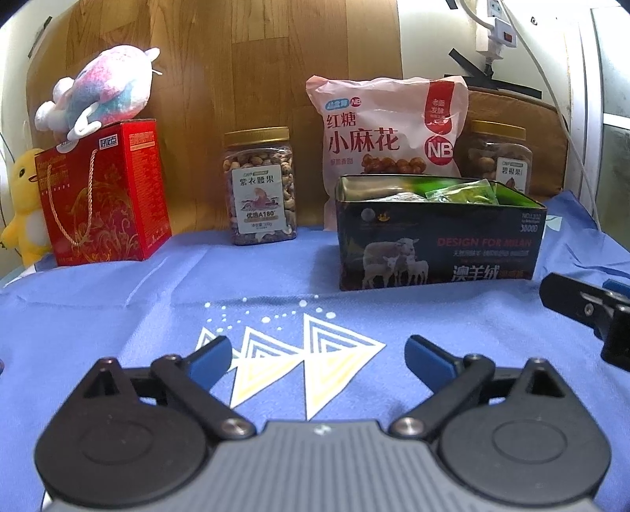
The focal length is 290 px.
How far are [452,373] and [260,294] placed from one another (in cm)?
19.5

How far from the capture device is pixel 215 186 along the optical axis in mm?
446

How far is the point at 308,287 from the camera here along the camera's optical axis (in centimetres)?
27.1

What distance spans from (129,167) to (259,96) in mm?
220

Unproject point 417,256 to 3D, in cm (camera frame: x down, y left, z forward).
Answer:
(-1.3, -8.1, 24.2)

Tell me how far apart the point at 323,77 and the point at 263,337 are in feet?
1.268

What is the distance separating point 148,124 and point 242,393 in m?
0.399

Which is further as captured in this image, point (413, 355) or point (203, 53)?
point (203, 53)

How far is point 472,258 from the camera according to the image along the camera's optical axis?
0.240 meters

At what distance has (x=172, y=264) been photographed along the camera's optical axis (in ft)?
1.064

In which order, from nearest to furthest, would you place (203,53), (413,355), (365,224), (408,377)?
1. (413,355)
2. (408,377)
3. (365,224)
4. (203,53)

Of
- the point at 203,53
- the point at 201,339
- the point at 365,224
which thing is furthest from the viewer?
the point at 203,53

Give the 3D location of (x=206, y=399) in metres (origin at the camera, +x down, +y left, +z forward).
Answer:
(0.034, 0.031, 0.068)

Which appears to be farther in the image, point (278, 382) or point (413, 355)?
point (278, 382)

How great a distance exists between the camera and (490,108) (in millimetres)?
384

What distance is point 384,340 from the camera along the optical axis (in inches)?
7.92

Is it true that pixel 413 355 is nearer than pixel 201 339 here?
Yes

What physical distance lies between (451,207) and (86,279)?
16.88 inches

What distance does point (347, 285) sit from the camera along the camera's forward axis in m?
0.262

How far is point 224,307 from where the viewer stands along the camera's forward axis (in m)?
0.240

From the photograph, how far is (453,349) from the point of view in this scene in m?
0.186

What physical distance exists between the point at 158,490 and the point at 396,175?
1.165 feet

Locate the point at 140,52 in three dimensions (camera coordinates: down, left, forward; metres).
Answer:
(-0.328, 0.274, 0.281)
